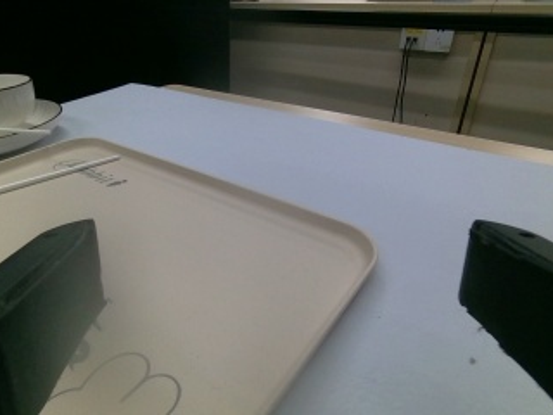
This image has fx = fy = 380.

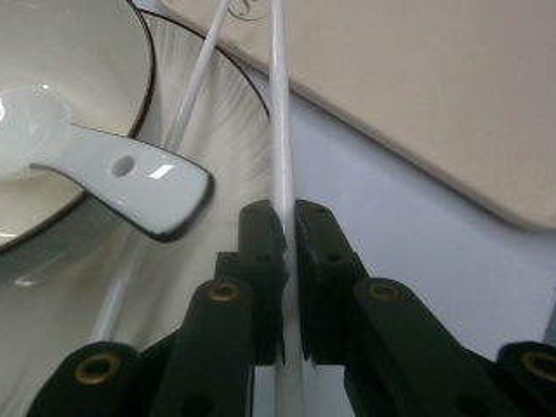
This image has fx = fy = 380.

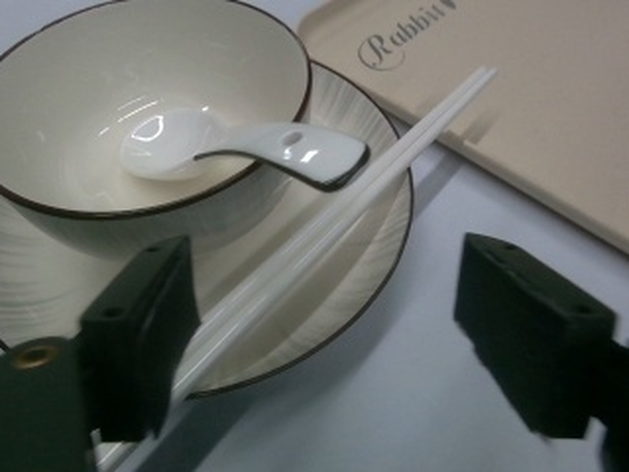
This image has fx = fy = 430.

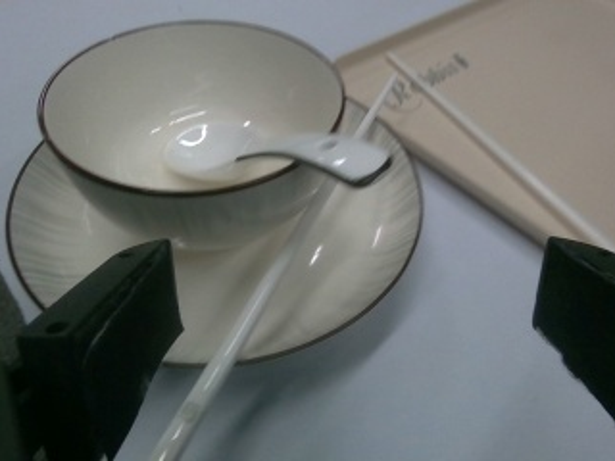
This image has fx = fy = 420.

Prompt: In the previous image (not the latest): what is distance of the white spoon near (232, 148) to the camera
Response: Approximately 12.5 cm.

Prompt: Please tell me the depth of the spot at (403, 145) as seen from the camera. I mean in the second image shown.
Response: Roughly 18.8 cm from the viewpoint.

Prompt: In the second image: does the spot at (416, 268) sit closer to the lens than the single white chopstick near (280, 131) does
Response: No.

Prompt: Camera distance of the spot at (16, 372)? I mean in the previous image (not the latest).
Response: I'd estimate 5.9 cm.

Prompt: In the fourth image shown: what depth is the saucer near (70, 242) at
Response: 18.6 cm from the camera.

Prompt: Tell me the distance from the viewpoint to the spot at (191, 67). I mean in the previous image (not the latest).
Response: Maybe 18.4 cm.

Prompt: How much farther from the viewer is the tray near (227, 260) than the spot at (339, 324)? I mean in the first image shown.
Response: 4.1 cm.

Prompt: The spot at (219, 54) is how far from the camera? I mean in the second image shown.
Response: Roughly 16.8 cm.

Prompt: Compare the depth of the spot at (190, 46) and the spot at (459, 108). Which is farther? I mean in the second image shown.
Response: The spot at (459, 108) is further away.

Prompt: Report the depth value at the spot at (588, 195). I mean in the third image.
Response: 21.6 cm or so.

